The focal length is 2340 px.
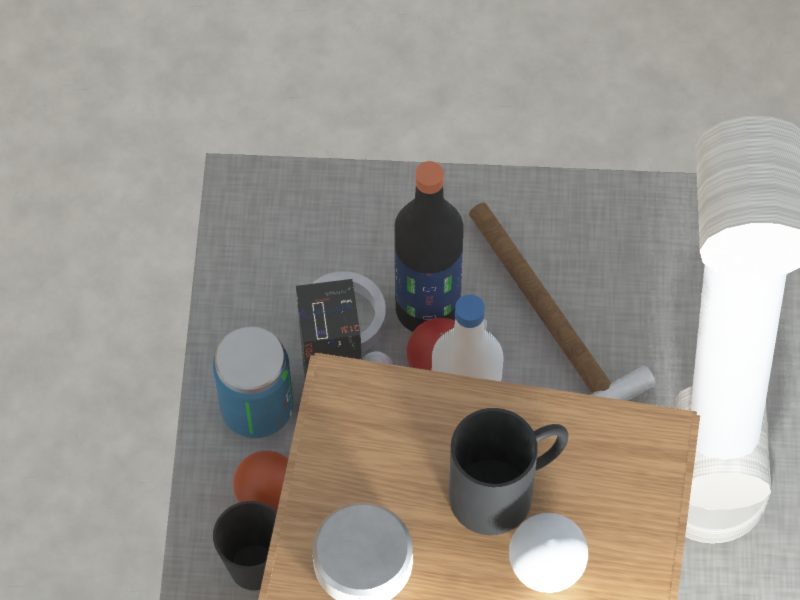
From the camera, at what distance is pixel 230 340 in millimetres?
2559

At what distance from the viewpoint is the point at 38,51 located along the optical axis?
154.90 inches

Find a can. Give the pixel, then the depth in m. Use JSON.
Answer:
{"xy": [362, 553], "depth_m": 1.975}

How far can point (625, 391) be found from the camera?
2642 millimetres

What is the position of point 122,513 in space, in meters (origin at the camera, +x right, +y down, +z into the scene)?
(-0.420, 0.324, 3.542)

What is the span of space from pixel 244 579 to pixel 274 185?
52.2 cm

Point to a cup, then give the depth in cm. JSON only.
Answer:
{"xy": [245, 541], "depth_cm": 256.9}

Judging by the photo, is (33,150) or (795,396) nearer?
(795,396)

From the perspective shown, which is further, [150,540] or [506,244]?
[150,540]

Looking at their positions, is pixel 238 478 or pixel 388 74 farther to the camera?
pixel 388 74

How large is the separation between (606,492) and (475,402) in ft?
0.47

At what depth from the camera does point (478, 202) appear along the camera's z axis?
2.79 metres

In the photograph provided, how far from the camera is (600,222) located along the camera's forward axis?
9.099 ft

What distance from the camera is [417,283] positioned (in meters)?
2.60

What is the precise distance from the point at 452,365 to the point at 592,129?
1.47m

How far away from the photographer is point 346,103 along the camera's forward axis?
3883mm

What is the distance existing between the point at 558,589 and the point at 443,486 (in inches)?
5.79

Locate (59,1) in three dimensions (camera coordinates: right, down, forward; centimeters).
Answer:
(-58.0, -50.9, 398.2)

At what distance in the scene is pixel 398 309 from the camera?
2692 mm
